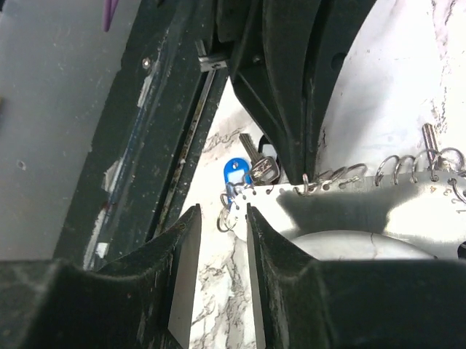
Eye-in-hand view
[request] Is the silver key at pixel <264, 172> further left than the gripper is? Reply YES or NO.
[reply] NO
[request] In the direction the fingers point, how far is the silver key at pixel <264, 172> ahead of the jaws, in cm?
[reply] The silver key at pixel <264, 172>: 6.2 centimetres.
